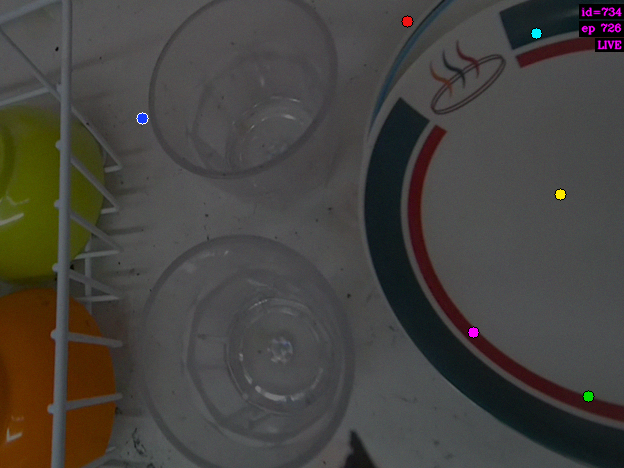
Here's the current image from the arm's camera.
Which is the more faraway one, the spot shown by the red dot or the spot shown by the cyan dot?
The spot shown by the red dot.
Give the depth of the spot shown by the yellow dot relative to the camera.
24.5 centimeters.
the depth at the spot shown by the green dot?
21.9 centimeters.
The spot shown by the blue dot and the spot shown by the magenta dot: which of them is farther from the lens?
The spot shown by the blue dot.
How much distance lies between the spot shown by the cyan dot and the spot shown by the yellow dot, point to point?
6.6 centimeters.
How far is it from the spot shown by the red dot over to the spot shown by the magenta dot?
16.7 centimeters.
